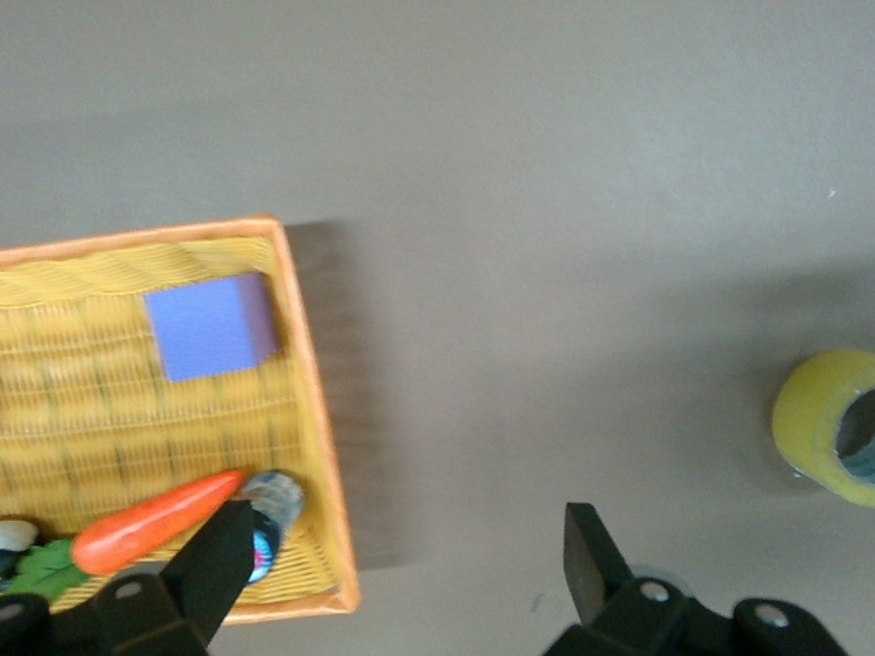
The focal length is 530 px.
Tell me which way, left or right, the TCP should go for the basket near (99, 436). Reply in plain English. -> With respect to the fingers, the basket near (99, 436) is located on the left.
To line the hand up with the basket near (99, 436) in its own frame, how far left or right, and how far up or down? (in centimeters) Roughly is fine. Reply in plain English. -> The alignment correction needed for the basket near (99, 436) in the gripper's frame is 27 centimeters left and 4 centimeters down.
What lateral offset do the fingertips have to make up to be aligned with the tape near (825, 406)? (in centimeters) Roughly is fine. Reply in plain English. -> Taken left-right from the claw, the tape near (825, 406) is located 28 centimeters right.
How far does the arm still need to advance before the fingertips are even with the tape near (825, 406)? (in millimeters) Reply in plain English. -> Projected onto the approach axis, the distance from the fingertips to the tape near (825, 406) comes to 211 millimeters.
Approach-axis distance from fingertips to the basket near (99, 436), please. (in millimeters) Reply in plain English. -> The forward distance from the fingertips along the tool axis to the basket near (99, 436) is 254 millimeters.
